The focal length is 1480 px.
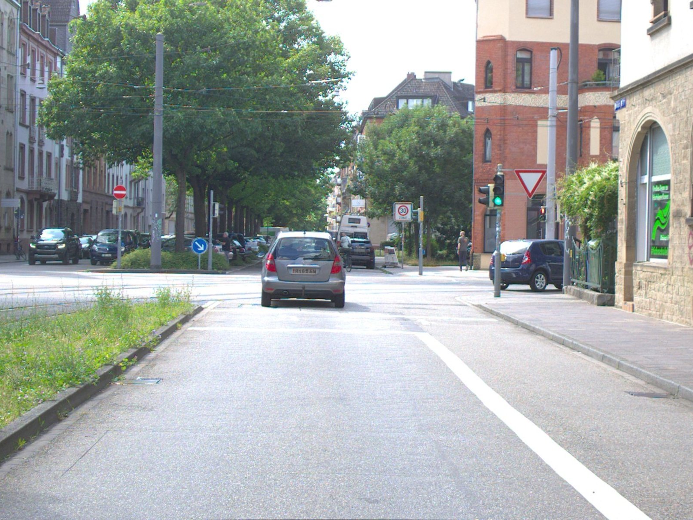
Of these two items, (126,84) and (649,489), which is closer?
(649,489)

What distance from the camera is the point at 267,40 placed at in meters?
63.7

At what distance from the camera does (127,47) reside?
206ft

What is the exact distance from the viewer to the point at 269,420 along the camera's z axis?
492 inches

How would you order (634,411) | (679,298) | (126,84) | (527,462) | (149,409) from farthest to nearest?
1. (126,84)
2. (679,298)
3. (634,411)
4. (149,409)
5. (527,462)

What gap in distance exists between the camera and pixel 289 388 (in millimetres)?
14931

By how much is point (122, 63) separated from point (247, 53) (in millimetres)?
5330

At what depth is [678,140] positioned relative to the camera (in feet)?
90.6

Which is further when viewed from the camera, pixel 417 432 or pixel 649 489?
pixel 417 432

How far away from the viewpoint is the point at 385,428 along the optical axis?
12.0 metres

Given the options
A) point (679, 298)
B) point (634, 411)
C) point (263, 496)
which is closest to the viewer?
point (263, 496)

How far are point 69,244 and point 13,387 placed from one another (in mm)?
59192

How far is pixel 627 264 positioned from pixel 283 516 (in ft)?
78.3

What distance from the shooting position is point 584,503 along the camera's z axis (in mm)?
8892

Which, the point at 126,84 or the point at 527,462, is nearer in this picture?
the point at 527,462

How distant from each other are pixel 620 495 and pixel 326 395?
5.33 meters

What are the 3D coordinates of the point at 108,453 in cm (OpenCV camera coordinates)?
(-166, 134, 1037)

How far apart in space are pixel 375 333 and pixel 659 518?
14.6 m

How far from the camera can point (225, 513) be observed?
814 centimetres

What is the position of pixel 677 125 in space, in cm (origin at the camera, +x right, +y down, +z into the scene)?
(605, -244, 2726)

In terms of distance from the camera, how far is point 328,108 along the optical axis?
249 ft

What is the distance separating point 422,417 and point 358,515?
4.69 meters

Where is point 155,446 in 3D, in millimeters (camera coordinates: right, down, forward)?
(-1375, 1336, 10658)
